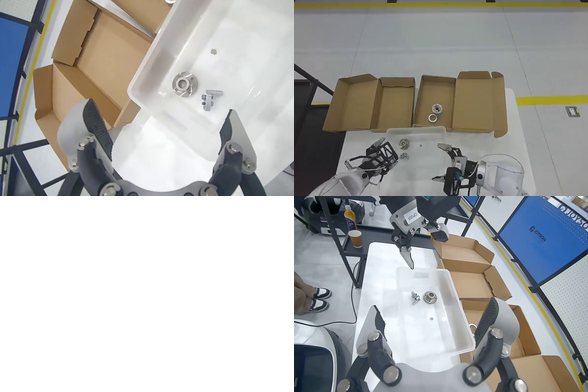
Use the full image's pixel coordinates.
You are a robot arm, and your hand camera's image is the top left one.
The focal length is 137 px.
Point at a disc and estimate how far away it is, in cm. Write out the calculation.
Location: (185, 84)
Edges: (179, 96), (190, 73)
Apparent size = √((190 - 179)² + (96 - 73)²) = 25 px
Real size ≈ 5.4 cm
Depth = focal length × real size / apparent size = 137 × 5.4 / 25 = 29.6 cm
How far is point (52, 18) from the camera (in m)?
1.420
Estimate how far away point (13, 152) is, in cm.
45.8
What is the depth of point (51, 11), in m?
1.417
